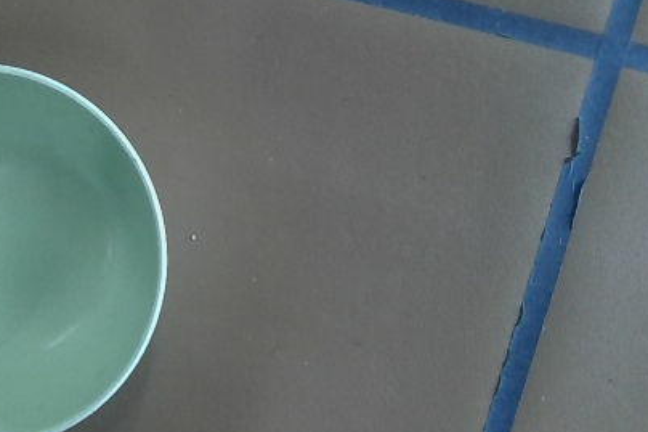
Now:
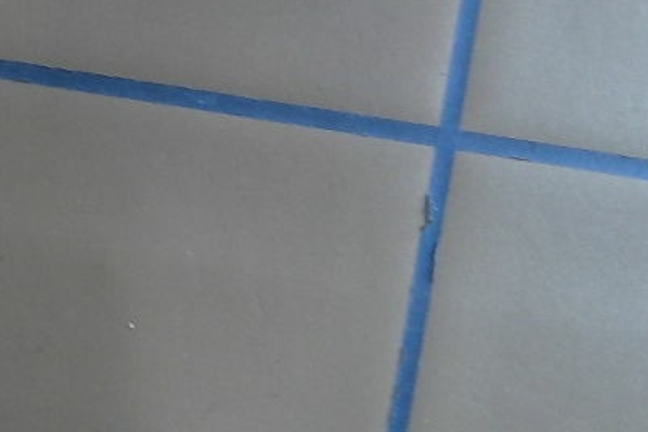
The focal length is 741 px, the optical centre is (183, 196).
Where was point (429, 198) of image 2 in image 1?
[579, 123]
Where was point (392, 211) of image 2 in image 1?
[529, 134]
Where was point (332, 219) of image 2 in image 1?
[452, 136]
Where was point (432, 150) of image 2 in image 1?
[591, 63]
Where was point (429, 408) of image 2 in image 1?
[547, 384]
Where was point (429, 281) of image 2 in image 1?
[567, 227]
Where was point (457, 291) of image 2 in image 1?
[603, 243]
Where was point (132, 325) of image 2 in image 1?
[192, 236]
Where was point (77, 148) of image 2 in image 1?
[152, 20]
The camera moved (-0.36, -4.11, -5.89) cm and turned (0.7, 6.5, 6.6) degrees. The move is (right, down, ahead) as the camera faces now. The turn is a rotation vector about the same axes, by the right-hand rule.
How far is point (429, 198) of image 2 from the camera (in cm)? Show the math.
Match in image 1: (579, 123)
Lens distortion: small
Corrected for the turn = (579, 123) rotated by (-0.7, -6.5, -6.6) degrees = (467, 98)
Parallax in y = 98 - 198 = -100 px
Pixels from centre = 98 - 196 = -98 px
Depth = (focal length * move down - pixels from centre * move ahead) / parallax = (741 * (-4.11) - (-98) * (-5.89)) / (-100) = (-3045.51 - 577.22) / (-100) = -3622.73 / (-100) = 36.2 cm
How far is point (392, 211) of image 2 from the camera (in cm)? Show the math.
Match in image 1: (529, 134)
Lens distortion: small
Corrected for the turn = (529, 134) rotated by (-0.7, -6.5, -6.6) degrees = (423, 113)
Parallax in y = 113 - 211 = -98 px
Pixels from centre = 113 - 196 = -83 px
Depth = (focal length * move down - pixels from centre * move ahead) / parallax = (741 * (-4.11) - (-83) * (-5.89)) / (-98) = (-3045.51 - 488.87) / (-98) = -3534.38 / (-98) = 36.1 cm
